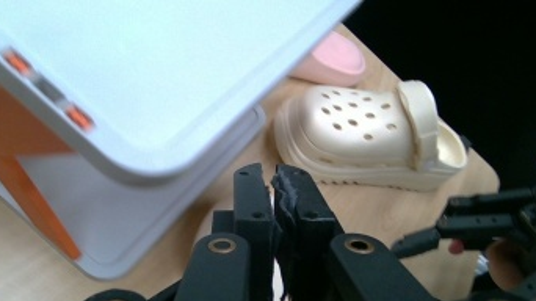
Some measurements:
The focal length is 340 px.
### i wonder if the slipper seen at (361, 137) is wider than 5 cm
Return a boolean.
True

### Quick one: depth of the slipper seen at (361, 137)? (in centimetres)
33.5

